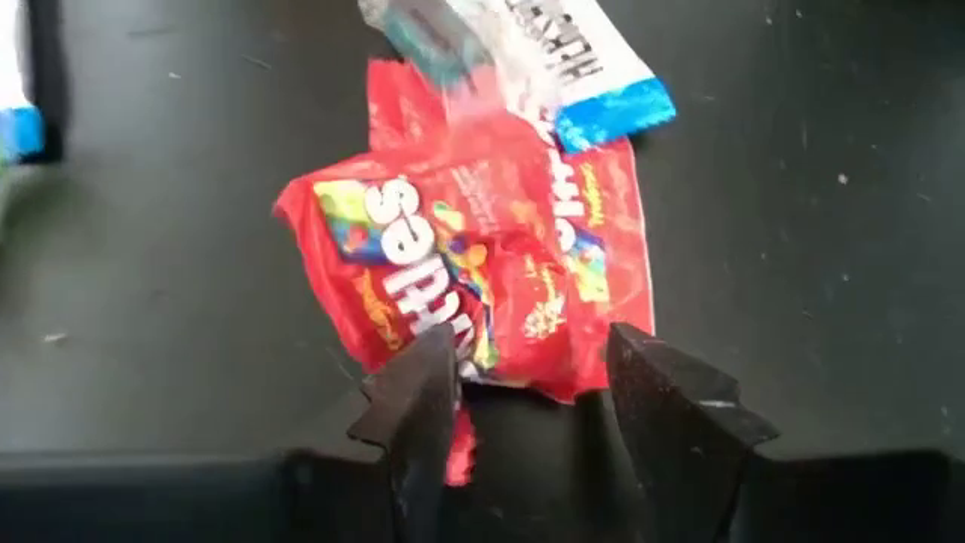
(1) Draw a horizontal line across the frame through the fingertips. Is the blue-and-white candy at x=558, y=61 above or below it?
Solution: above
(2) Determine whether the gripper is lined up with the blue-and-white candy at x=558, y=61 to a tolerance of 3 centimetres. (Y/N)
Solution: N
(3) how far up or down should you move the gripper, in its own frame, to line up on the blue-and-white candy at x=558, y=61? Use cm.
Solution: 6.2 up
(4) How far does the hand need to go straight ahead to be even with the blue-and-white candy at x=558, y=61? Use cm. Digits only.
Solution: 5.5
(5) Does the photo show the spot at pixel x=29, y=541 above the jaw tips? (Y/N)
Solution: N
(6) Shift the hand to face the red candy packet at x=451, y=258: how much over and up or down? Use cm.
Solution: 1.7 to the left and 1.9 up
